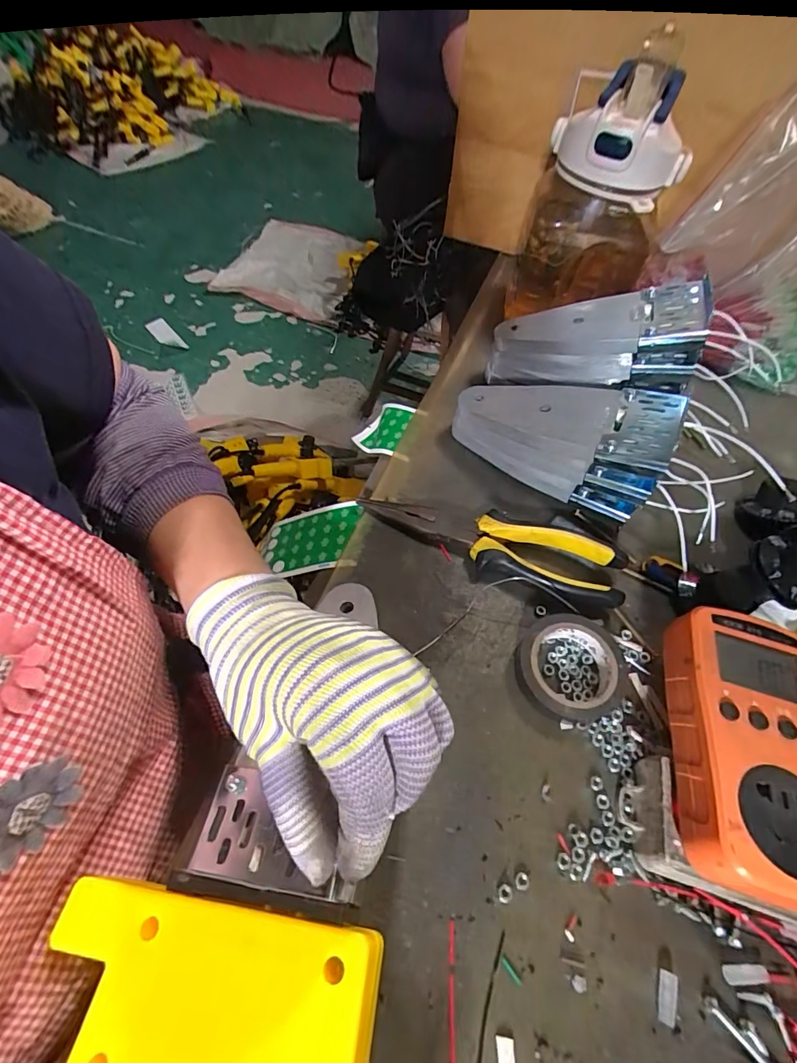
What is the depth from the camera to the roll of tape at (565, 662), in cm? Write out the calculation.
Opposite edges: (515, 668), (626, 668)
Actual size parallel to the image plane ≈ 6.9 cm
Size in pixels = 626 − 515 = 111 px
Focal length ≈ 450 px
Depth = focal length × actual size / size in pixels = 450 × 6.9 / 111 = 28.0 cm
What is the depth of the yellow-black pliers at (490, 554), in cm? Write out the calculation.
Opposite edges: (360, 505), (621, 591)
Actual size parallel to the image plane ≈ 19.7 cm
Size in pixels = √((621 − 360)² + (591 − 505)²) = 275 px
Depth = focal length × actual size / size in pixels = 450 × 19.7 / 275 = 32.2 cm
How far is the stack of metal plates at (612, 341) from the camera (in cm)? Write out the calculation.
Opposite edges: (496, 327), (706, 337)
Actual size parallel to the image plane ≈ 18.2 cm
Size in pixels = √((706 − 496)² + (337 − 327)²) = 210 px
Depth = focal length × actual size / size in pixels = 450 × 18.2 / 210 = 39.0 cm
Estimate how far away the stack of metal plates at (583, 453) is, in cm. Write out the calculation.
Opposite edges: (450, 430), (669, 461)
Actual size parallel to the image plane ≈ 17.3 cm
Size in pixels = √((669 − 450)² + (461 − 430)²) = 221 px
Depth = focal length × actual size / size in pixels = 450 × 17.3 / 221 = 35.2 cm
